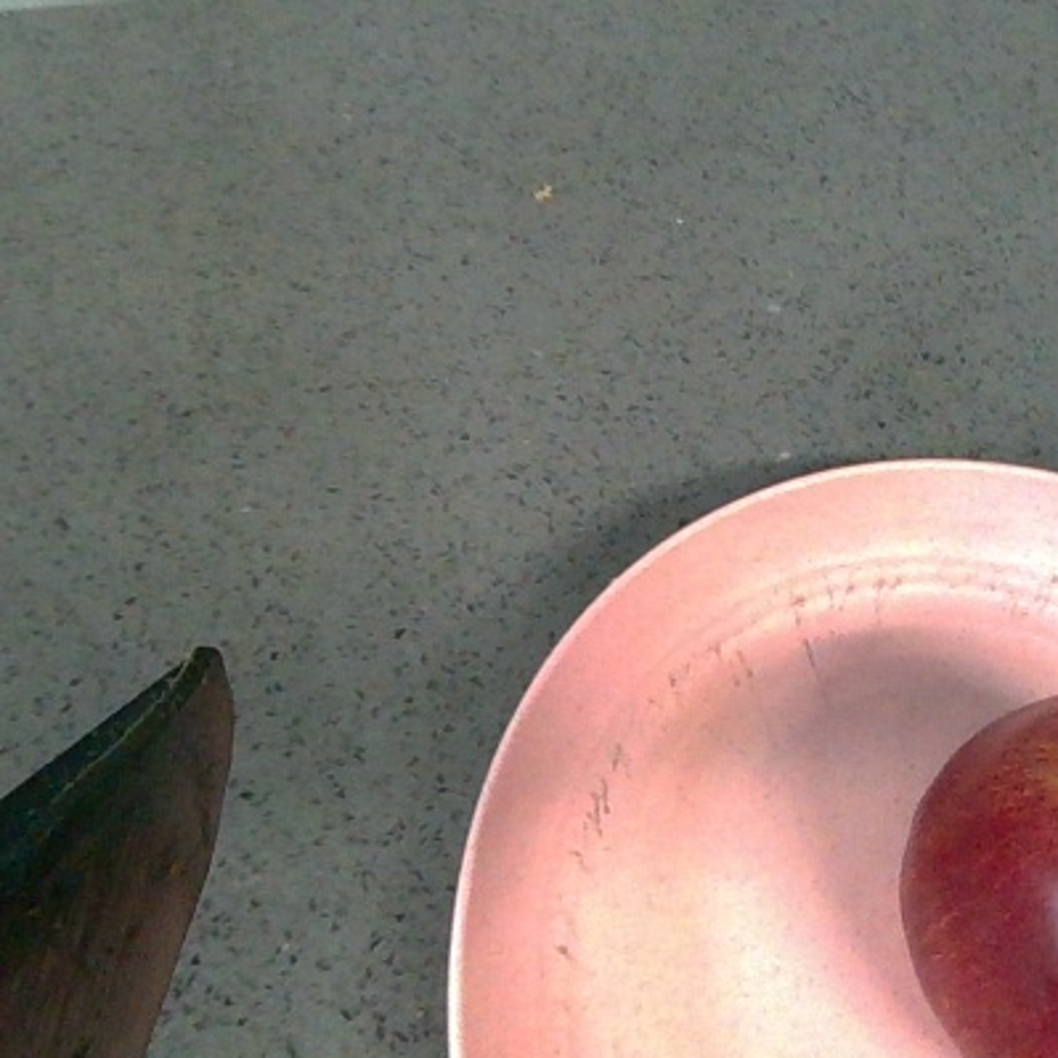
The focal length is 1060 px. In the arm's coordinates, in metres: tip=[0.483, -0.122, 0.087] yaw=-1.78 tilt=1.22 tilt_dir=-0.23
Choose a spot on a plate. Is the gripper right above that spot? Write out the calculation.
Plate: pixel (725, 746)
Where the gripper would land: (547, 1015)
Offset right in the picture ≈ 0.040 m
Offset up in the picture ≈ 0.058 m
Picture right, in the arm's axes = (cos(yaw), sin(yaw)) = (cos(-1.78), sin(-1.78)) = (-0.208, -0.978)
Picture up, in the arm's axes = (-sin(yaw), cos(yaw)) = (0.978, -0.208)
Move = offset right × picture right + offset up × picture up = 0.040 × (-0.208, -0.978) + 0.058 × (0.978, -0.208) = (0.048, -0.051) m
Goal = tip + move = (0.483, -0.122) + (0.048, -0.051) = (0.531, -0.173) m
Distance to move = √(0.048² + (-0.051)²) = 0.070 m
Lined up (within 0.02 m)? 0.070 ≥ 0.02, so no
